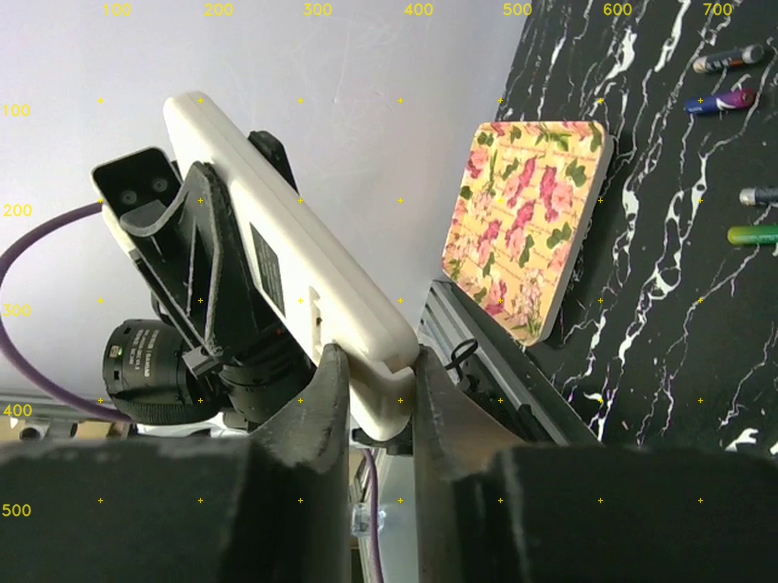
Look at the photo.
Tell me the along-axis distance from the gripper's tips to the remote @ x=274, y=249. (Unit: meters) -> 0.023 metres
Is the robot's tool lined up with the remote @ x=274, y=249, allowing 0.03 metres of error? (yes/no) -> no
